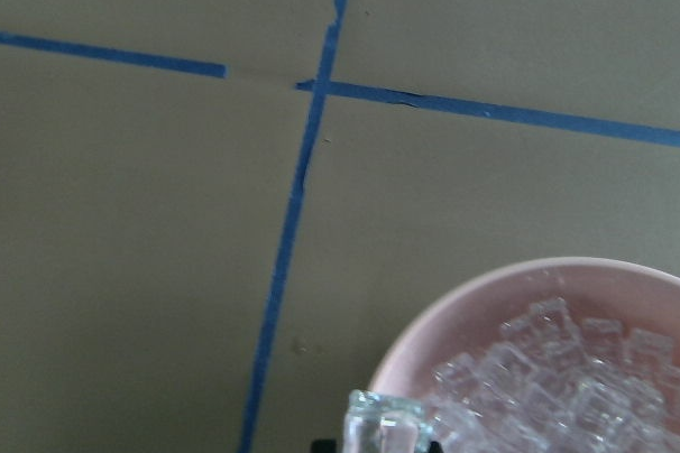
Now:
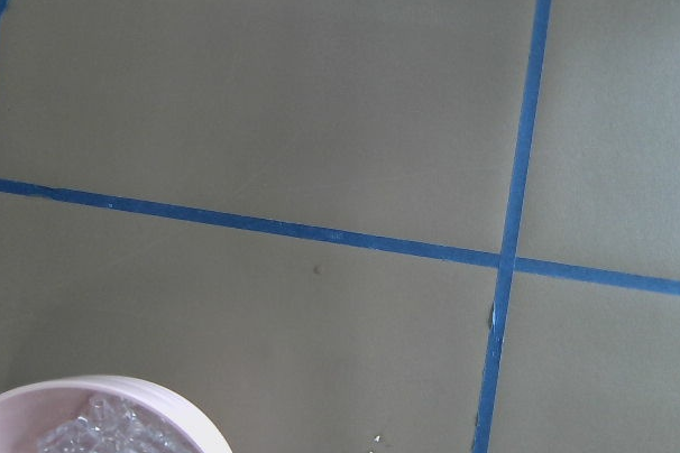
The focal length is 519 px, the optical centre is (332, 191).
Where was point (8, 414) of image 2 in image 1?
[451, 318]
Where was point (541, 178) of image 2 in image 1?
out of view
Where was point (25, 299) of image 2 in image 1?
[383, 217]
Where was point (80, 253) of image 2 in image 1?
[450, 167]
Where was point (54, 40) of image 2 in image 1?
out of view
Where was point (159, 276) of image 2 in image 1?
[549, 194]
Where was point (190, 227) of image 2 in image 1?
[585, 139]
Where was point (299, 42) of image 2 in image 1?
out of view
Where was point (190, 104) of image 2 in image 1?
[580, 6]
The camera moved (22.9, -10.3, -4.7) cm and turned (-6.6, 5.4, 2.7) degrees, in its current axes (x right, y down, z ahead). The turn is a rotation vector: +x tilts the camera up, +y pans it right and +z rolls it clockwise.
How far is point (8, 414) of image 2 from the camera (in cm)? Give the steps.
Match in image 1: (451, 318)
Lens distortion: small
Without the rotation = (451, 318) rotated by (6.6, -5.4, -2.7) degrees = (403, 250)
Shift in x = 403 − 8 = 395 px
Pixels from centre = 403 − 332 = 71 px
Depth = (focal length × move right − pixels from centre × move ahead) / shift = (519 × 22.9 − 71 × (-4.7)) / 395 = (11885.1 − (-333.7)) / 395 = 12218.8 / 395 = 30.9 cm
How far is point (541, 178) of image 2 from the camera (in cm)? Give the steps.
Match in image 1: out of view, so can't triangulate
Depth by eye ≈ 36.5 cm
